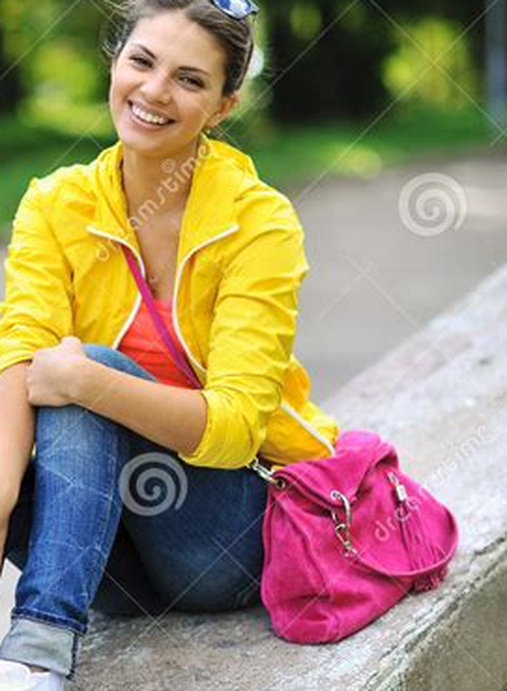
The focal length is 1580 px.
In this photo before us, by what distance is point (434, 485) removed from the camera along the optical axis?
3496 mm

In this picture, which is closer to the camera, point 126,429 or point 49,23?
point 126,429

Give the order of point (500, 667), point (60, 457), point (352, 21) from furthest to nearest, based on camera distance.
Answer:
point (352, 21) → point (500, 667) → point (60, 457)

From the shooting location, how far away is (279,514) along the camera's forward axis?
9.06 ft

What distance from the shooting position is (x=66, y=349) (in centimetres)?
257

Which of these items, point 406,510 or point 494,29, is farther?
point 494,29

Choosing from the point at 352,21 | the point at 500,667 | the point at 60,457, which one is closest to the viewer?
the point at 60,457

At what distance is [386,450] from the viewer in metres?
2.88

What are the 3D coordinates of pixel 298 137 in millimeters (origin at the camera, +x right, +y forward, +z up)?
(425, 15063, 1973)

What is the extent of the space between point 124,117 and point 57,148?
465 inches

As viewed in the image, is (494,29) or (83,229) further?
(494,29)

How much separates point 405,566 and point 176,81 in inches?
37.7

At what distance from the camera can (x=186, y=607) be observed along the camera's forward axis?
9.56 ft

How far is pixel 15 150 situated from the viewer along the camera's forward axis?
14.5 metres

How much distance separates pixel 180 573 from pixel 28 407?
45 cm

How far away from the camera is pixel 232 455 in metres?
2.67

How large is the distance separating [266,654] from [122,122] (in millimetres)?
964

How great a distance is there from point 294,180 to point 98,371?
9836mm

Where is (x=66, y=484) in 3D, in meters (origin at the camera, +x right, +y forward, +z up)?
(-0.30, 2.51, -0.22)

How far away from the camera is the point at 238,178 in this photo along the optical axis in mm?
2822

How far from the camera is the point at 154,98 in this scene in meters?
2.73

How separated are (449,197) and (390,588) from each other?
9.61m

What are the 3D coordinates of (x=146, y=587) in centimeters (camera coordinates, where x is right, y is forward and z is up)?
(-20, 292, -45)
